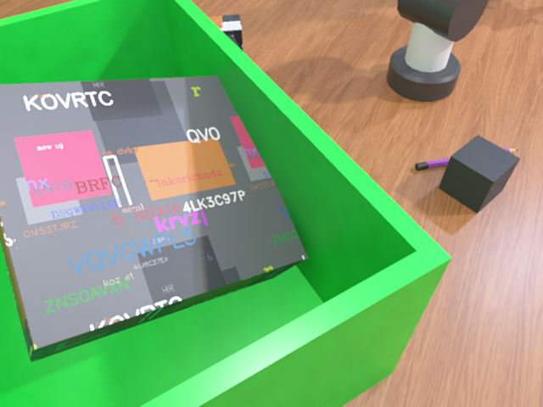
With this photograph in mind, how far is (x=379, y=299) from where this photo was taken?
223 mm

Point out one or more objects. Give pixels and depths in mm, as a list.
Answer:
- box [131, 205]: 325 mm
- cube [478, 173]: 445 mm

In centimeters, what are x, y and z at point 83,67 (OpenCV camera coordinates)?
(-19.5, -14.1, 46.9)

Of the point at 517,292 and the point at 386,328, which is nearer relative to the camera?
the point at 386,328

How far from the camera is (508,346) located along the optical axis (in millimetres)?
381

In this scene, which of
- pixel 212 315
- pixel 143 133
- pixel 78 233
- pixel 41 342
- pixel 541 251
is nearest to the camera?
pixel 41 342

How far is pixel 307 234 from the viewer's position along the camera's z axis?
0.373 metres

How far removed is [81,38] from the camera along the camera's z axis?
44.9cm

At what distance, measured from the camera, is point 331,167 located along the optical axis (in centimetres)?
28.9

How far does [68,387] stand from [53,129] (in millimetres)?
205

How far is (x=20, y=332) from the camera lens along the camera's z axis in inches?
15.49

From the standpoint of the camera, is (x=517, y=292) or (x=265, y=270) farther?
(x=517, y=292)

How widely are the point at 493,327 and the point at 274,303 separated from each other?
19.1cm

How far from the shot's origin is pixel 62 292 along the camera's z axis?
11.07 inches

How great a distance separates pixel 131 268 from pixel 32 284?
60 mm

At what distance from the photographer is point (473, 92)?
1.994 feet

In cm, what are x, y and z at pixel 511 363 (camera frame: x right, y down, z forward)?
(19.7, 13.1, 37.2)

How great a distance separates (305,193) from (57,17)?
0.293m
